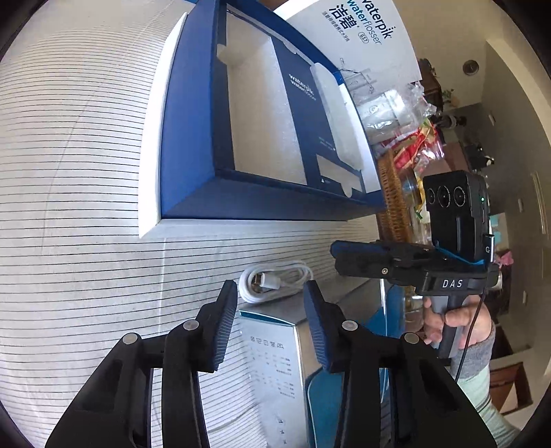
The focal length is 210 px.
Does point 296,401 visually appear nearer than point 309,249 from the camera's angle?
Yes

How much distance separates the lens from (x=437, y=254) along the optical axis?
0.470ft

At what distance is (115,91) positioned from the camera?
0.324 ft

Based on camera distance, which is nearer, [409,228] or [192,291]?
[192,291]

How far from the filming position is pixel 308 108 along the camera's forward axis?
138 millimetres

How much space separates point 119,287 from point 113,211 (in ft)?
0.144

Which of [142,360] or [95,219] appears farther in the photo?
[95,219]

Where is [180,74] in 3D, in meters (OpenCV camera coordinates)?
(-0.045, -0.077, 0.078)

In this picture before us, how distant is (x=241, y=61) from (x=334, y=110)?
0.325 feet

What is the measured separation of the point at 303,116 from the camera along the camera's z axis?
0.129 m

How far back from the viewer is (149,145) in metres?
0.098

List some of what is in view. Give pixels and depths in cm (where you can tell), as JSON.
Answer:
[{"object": "wicker basket", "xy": [393, 192], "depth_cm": 40.1}, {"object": "white Waterpik leaflet", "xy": [362, 31]}, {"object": "white case", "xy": [339, 116], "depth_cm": 17.0}, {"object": "silver box lid", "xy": [275, 361], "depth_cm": 12.2}, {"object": "coiled white USB cable", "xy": [275, 281]}, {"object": "open blue Waterpik box", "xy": [193, 145], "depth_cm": 6.1}]

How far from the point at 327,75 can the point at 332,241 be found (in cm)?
20.0

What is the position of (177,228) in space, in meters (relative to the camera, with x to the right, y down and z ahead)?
(-0.048, 0.000, 0.102)

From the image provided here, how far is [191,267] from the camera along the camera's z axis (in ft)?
0.423

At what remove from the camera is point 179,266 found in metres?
0.123

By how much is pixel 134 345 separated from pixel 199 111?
3.50 inches

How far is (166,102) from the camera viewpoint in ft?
0.287
